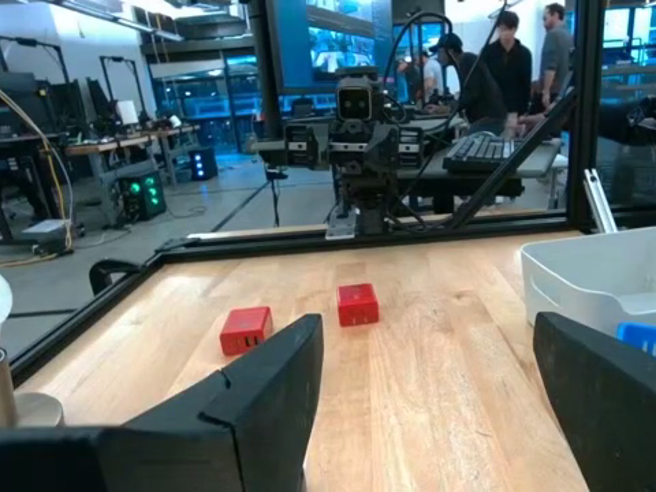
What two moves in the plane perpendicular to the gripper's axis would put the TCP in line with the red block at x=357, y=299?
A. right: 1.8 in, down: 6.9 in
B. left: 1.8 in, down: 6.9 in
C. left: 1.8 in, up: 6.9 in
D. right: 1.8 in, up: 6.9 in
B.

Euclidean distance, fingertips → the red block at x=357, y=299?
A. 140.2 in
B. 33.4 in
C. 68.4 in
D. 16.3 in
D.

